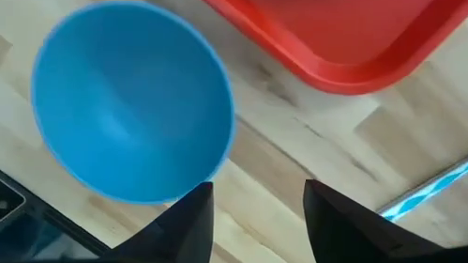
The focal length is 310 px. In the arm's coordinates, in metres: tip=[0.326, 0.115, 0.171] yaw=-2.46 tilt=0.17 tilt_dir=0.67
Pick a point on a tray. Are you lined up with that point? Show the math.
Tray: pixel (351, 27)
Going straight down, the gripper lands at: (274, 92)
Offset right in the image ≈ 0.059 m
Offset up in the image ≈ 0.055 m
Image right, in the arm's axes = (cos(yaw), sin(yaw)) = (cos(-2.46), sin(-2.46)) = (-0.777, -0.630)
Image up, in the arm's axes = (-sin(yaw), cos(yaw)) = (0.630, -0.777)
Move = offset right × image right + offset up × image up = 0.059 × (-0.777, -0.630) + 0.055 × (0.630, -0.777) = (-0.011, -0.080) m
Target = tip + move = (0.326, 0.115) + (-0.011, -0.080) = (0.315, 0.035) m
Distance to move = √((-0.011)² + (-0.080)²) = 0.081 m
Lined up (within 0.02 m)? 0.081 ≥ 0.02, so no
